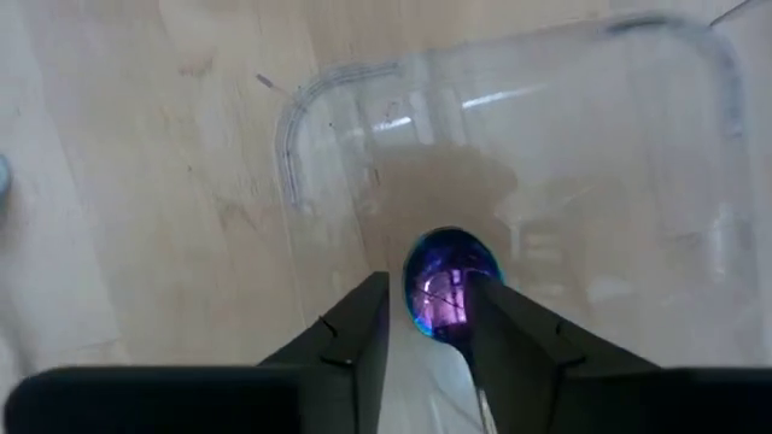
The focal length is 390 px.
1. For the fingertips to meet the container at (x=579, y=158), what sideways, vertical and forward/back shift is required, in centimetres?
5.0 centimeters right; 3.0 centimeters up; 2.7 centimeters forward
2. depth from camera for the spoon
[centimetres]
11.3 centimeters
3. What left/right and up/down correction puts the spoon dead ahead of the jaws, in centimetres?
0.6 centimeters right; 0.3 centimeters down
